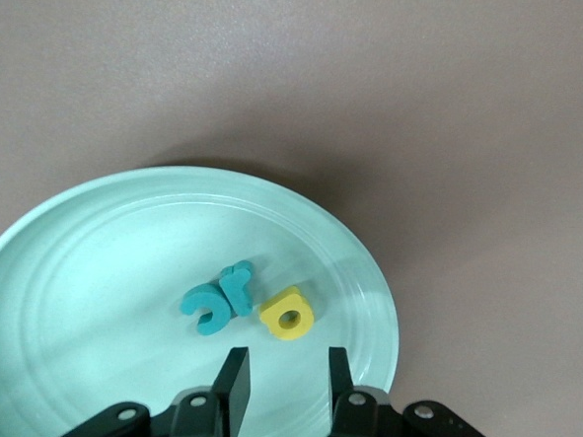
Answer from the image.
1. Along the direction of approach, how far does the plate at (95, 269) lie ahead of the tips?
0.018 m.
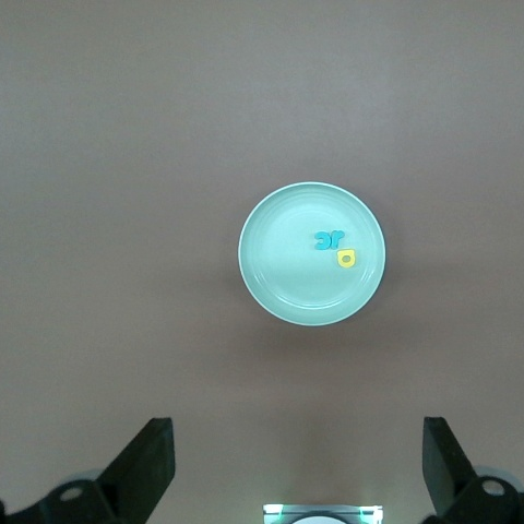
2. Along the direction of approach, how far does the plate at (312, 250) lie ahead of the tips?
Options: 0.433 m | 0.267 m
0.433 m
